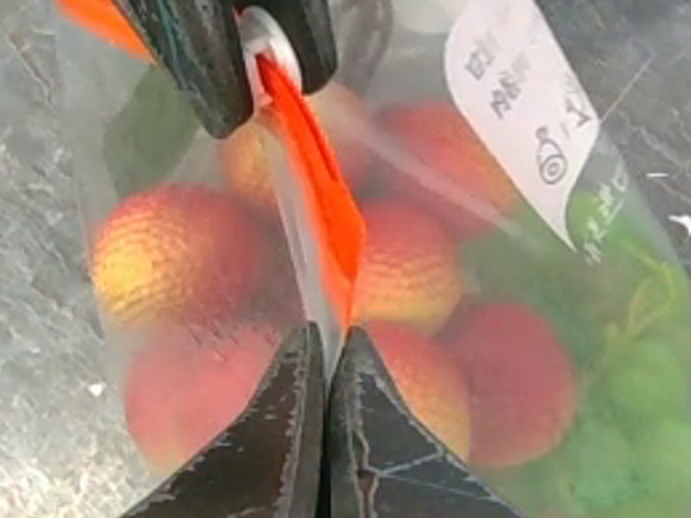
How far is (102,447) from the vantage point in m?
0.38

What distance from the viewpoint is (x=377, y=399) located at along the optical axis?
115mm

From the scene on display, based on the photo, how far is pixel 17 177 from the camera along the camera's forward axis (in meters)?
0.42

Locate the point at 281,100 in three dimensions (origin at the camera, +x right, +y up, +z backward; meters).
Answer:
(-0.009, 0.023, -0.151)

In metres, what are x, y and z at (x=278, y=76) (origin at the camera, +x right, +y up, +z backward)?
(-0.010, 0.027, -0.152)

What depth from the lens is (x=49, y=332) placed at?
0.39 m

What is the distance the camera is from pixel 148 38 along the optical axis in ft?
0.51

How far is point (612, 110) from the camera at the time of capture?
0.42 m

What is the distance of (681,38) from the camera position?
1.433ft

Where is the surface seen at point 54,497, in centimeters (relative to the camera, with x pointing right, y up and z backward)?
(-10.3, -8.4, -36.9)

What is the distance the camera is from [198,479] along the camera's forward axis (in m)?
0.09

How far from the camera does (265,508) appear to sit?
85 mm
